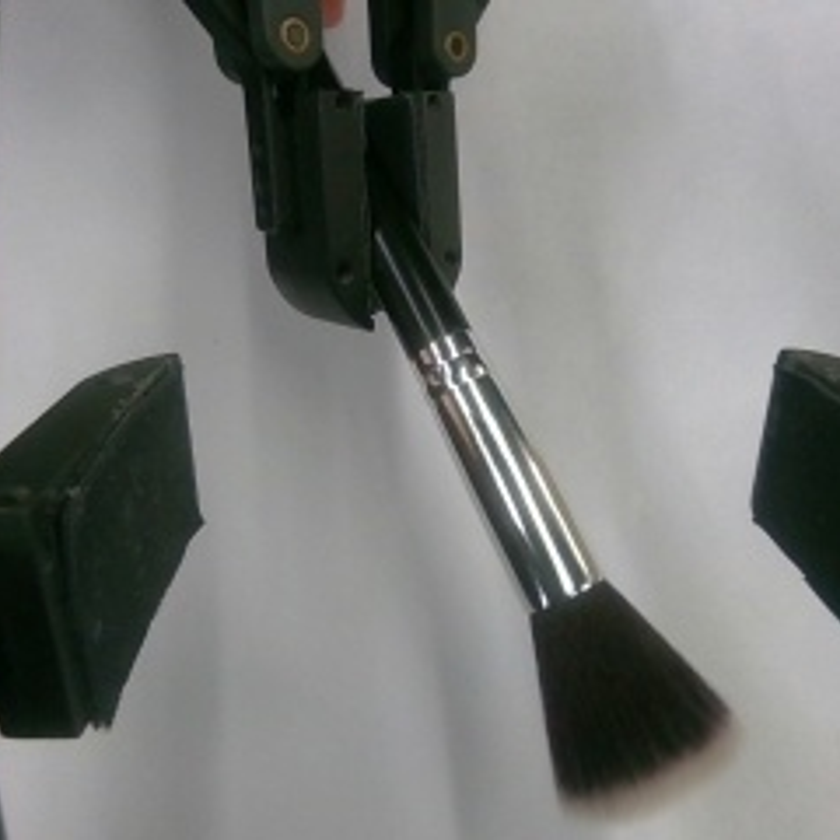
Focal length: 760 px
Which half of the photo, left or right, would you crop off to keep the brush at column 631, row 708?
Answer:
left
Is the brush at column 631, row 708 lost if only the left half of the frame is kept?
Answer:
yes
